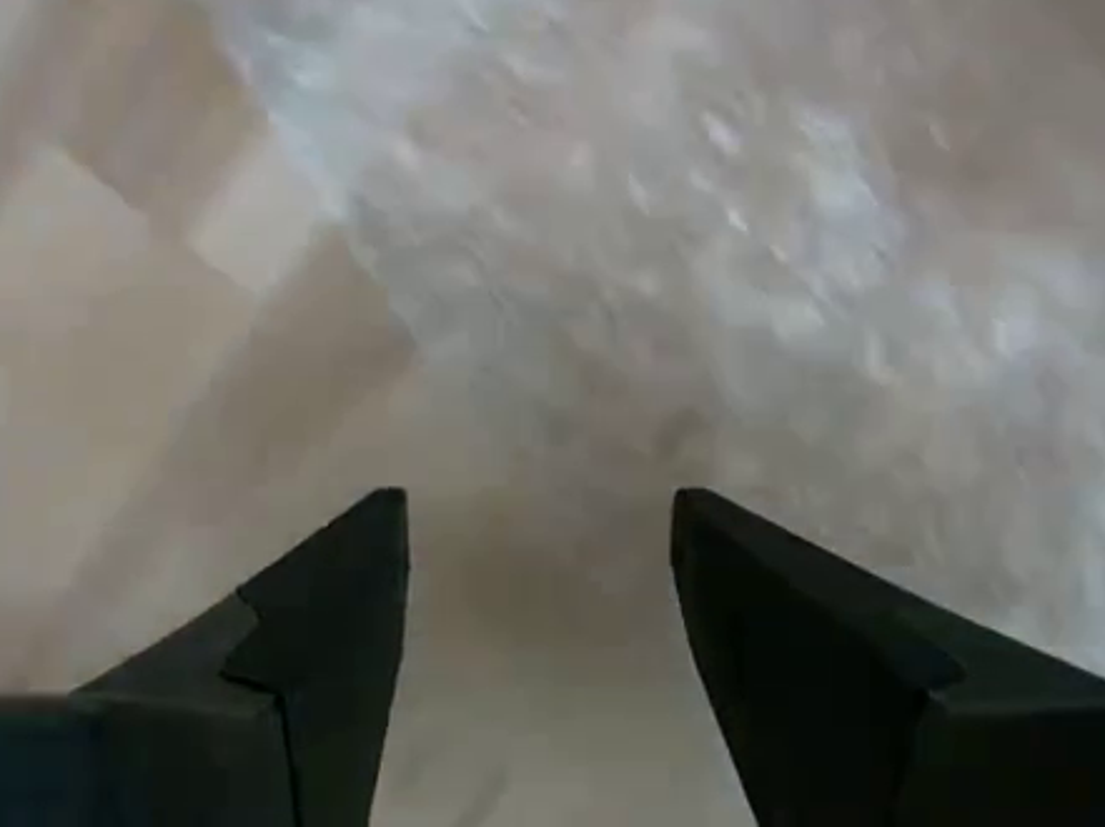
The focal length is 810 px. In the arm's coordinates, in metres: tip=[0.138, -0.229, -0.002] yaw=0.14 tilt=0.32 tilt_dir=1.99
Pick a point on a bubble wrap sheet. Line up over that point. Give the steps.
Bubble wrap sheet: pixel (800, 191)
Spot straight below the gripper: (550, 513)
Offset right in the picture ~ 0.035 m
Offset up in the picture ~ 0.047 m
Picture right, in the arm's axes = (cos(yaw), sin(yaw)) = (cos(0.14), sin(0.14)) = (0.990, 0.140)
Picture up, in the arm's axes = (-sin(yaw), cos(yaw)) = (-0.140, 0.990)
Move = offset right * picture right + offset up * picture up = 0.035 * (0.990, 0.140) + 0.047 * (-0.140, 0.990) = (0.028, 0.051) m
New position = tip + move = (0.138, -0.229) + (0.028, 0.051) = (0.166, -0.178) m
Length of the move = sqrt(0.028**2 + 0.051**2) = 0.058 m
Lined up before moving (within 0.02 m)? 0.058 >= 0.02, so no
